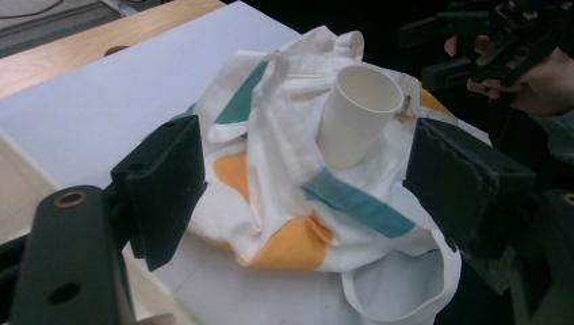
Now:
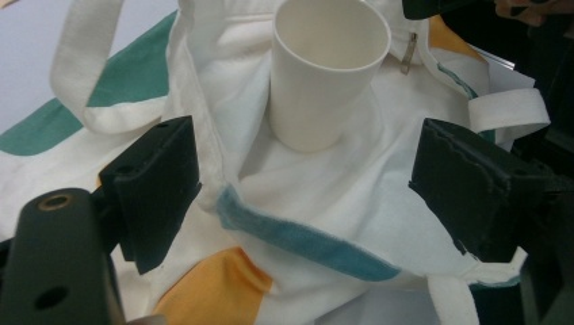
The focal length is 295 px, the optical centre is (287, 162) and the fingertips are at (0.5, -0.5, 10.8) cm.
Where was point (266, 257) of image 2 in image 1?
[331, 219]
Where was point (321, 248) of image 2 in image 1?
[371, 208]
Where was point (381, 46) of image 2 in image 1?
[397, 101]
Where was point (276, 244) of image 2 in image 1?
[343, 206]
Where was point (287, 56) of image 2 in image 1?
[345, 100]
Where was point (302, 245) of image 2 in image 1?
[360, 206]
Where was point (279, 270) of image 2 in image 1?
[339, 227]
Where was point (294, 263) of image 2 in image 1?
[347, 225]
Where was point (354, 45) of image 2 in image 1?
[376, 99]
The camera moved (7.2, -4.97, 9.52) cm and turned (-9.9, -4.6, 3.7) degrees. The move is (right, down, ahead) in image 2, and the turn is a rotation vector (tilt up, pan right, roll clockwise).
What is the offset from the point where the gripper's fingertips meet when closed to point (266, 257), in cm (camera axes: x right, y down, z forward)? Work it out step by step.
In image 1: (331, 219)
Lens distortion: small
Without the rotation = (331, 219) rotated by (9.9, 4.6, -3.7) degrees = (357, 164)
Disparity in y = 164 − 257 = -93 px
Pixels from centre = 164 − 162 = 2 px
Depth = (focal length × move down − pixels from centre × move ahead) ÷ disparity = (295 × (-4.97) − 2 × 9.52) ÷ (-93) = (-1466.15 − 19.04) ÷ (-93) = -1485.19 ÷ (-93) = 16.0 cm
Right of the camera = (x − centre x) × depth ÷ focal length = (266 − 287) × 16.0 ÷ 295 = -1.1 cm
Down from the camera = (y − centre y) × depth ÷ focal length = (257 − 162) × 16.0 ÷ 295 = 5.2 cm
From the fingertips = (right, down, depth) − fingertips = (-1.1, 5.2, 16.0) − (0.5, -0.5, 10.8) = (-1.6, 5.7, 5.2) cm
Between the fingers? no
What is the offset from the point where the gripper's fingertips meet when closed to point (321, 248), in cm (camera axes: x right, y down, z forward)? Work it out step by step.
In image 1: (371, 208)
Lens distortion: small
Without the rotation = (371, 208) rotated by (9.9, 4.6, -3.7) degrees = (397, 151)
Disparity in y = 151 − 248 = -97 px
Pixels from centre = 151 − 162 = -11 px
Depth = (focal length × move down − pixels from centre × move ahead) ÷ disparity = (295 × (-4.97) − (-11) × 9.52) ÷ (-97) = (-1466.15 − (-104.72)) ÷ (-97) = -1361.43 ÷ (-97) = 14.0 cm
Right of the camera = (x − centre x) × depth ÷ focal length = (321 − 287) × 14.0 ÷ 295 = 1.6 cm
Down from the camera = (y − centre y) × depth ÷ focal length = (248 − 162) × 14.0 ÷ 295 = 4.1 cm
From the fingertips = (right, down, depth) − fingertips = (1.6, 4.1, 14.0) − (0.5, -0.5, 10.8) = (1.1, 4.6, 3.2) cm
Between the fingers? no
